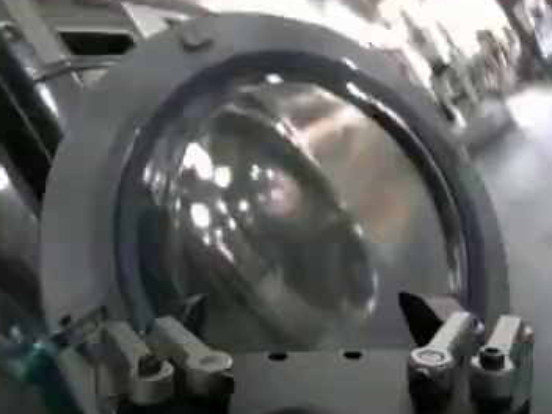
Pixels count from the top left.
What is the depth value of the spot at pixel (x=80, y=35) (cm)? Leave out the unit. 68.2
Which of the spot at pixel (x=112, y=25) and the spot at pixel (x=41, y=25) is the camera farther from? spot at pixel (x=112, y=25)
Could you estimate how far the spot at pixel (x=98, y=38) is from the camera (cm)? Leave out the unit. 70.0
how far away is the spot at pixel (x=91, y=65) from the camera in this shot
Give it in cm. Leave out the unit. 65.7
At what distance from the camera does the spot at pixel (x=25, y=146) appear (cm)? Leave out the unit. 59.4
